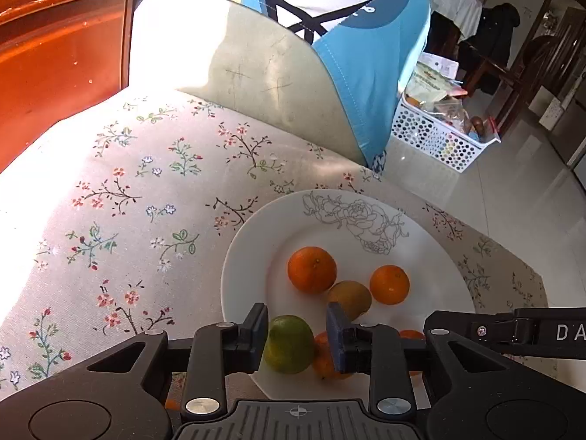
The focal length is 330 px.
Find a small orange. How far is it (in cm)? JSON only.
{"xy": [312, 270], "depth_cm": 20.9}
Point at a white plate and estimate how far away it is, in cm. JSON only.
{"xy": [363, 232], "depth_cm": 27.4}
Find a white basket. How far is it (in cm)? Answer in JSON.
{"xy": [430, 135], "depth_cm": 110.3}
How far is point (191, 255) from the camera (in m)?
0.22
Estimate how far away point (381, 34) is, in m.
0.24
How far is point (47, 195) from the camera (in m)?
0.21
